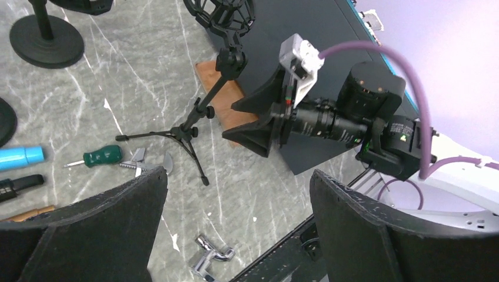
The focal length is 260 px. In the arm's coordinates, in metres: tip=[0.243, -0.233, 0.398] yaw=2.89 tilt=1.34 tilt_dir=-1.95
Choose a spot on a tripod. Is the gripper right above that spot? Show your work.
Tripod: pixel (194, 120)
Spot straight below the gripper: (142, 226)
Offset right in the image ~ 0.047 m
Offset up in the image ~ 0.180 m
Image right, in the arm's axes = (cos(yaw), sin(yaw)) = (cos(2.89), sin(2.89)) = (-0.969, 0.249)
Image up, in the arm's axes = (-sin(yaw), cos(yaw)) = (-0.249, -0.969)
Move = offset right * image right + offset up * image up = 0.047 * (-0.969, 0.249) + 0.180 * (-0.249, -0.969) = (-0.090, -0.163) m
Goal = tip + move = (0.243, -0.233) + (-0.090, -0.163) = (0.153, -0.396) m
Length of the move = sqrt((-0.090)**2 + (-0.163)**2) = 0.186 m
Lined up (within 0.02 m)? 0.186 >= 0.02, so no
